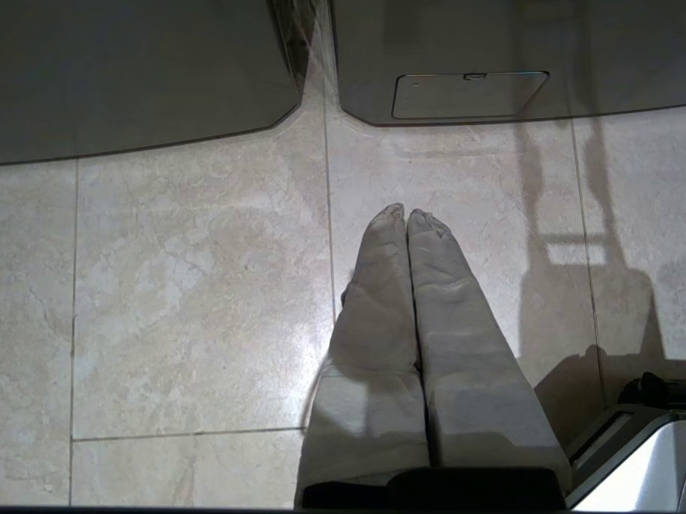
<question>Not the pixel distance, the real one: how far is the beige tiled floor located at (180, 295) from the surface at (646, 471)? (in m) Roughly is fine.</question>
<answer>The straight-line distance between the beige tiled floor located at (180, 295) and the surface at (646, 471) is 0.53 m.</answer>
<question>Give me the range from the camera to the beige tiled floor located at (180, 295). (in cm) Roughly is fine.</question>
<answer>The beige tiled floor located at (180, 295) appears at a camera distance of 64 cm.</answer>
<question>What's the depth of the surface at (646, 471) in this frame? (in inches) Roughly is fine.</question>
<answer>The surface at (646, 471) lies at roughly 14 in from the camera.</answer>
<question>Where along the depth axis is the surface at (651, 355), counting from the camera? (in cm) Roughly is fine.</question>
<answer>From the viewpoint of this photo, the surface at (651, 355) is 61 cm away.</answer>
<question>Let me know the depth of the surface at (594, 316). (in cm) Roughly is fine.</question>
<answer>The surface at (594, 316) is at a depth of 61 cm.</answer>
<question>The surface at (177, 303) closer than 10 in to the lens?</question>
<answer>No.</answer>
